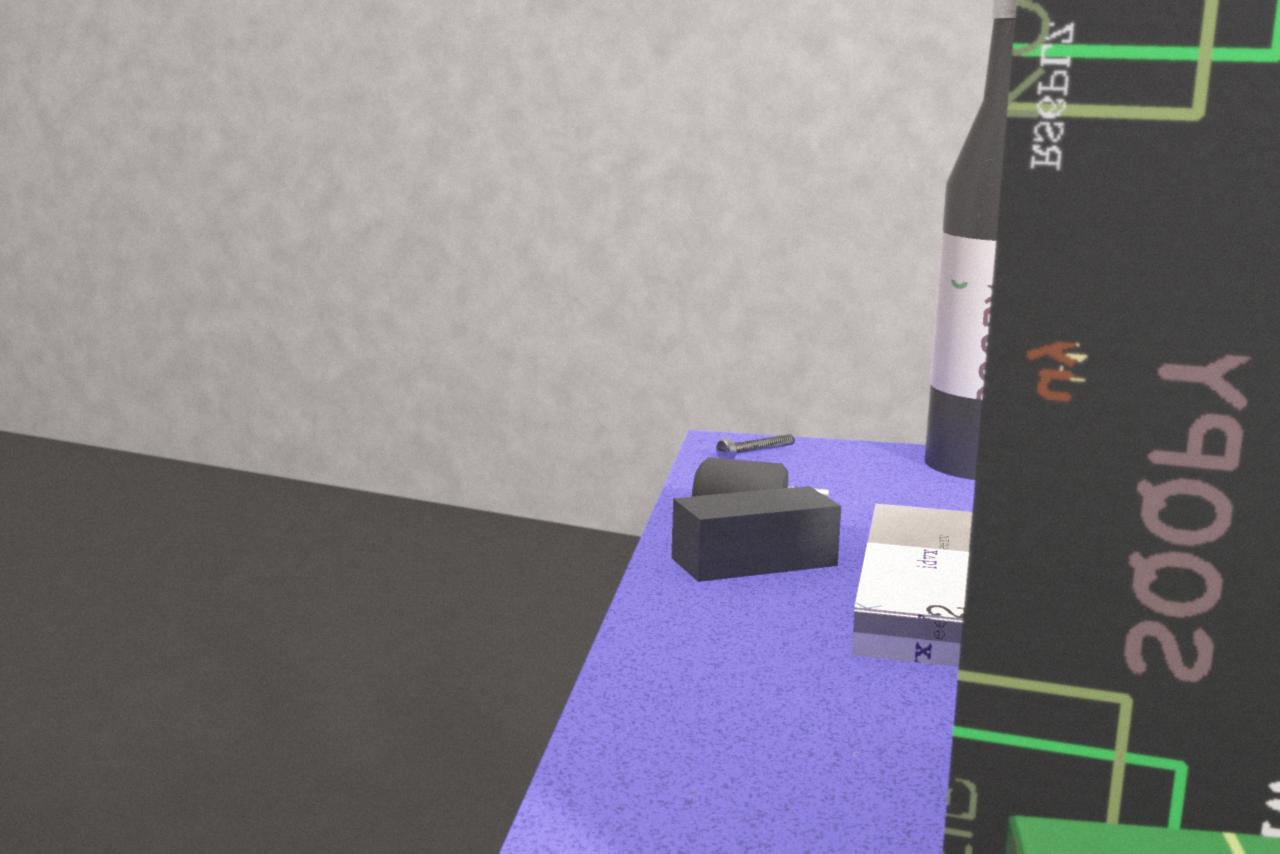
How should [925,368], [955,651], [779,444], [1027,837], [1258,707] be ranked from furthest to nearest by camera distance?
1. [925,368]
2. [779,444]
3. [955,651]
4. [1258,707]
5. [1027,837]

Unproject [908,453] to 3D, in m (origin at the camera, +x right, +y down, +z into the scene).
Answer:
(0.137, 0.014, 0.726)

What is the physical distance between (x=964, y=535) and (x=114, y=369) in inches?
144.81

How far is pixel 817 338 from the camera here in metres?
3.05

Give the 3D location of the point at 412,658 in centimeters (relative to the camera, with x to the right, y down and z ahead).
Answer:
(-42.3, 43.0, 263.8)

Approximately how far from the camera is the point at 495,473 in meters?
3.46

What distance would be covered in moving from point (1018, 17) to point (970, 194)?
443 mm

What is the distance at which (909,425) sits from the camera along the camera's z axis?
3.02 m

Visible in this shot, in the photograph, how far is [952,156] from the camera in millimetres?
2853

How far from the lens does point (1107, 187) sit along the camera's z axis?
22.7 cm

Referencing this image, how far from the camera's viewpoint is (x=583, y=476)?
3.36 m

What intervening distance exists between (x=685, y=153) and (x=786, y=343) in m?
0.47

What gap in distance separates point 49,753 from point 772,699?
2102 millimetres

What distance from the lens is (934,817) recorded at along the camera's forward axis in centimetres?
37.7

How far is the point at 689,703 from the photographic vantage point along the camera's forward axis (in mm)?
440

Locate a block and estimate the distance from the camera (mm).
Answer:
[755, 533], 545 mm

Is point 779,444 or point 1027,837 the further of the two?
point 779,444

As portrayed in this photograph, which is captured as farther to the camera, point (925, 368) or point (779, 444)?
point (925, 368)
